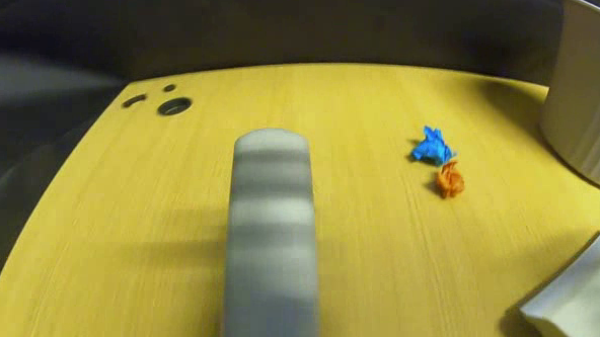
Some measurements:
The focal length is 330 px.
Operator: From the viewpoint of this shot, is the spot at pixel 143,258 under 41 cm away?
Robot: yes
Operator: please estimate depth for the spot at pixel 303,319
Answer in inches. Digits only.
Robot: 4.2
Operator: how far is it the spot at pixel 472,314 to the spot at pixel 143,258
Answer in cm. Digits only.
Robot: 28.5
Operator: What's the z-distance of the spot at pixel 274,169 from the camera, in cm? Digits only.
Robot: 14.4
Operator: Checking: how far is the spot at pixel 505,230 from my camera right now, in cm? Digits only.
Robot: 26.2
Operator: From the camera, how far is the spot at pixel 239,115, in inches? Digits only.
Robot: 16.5
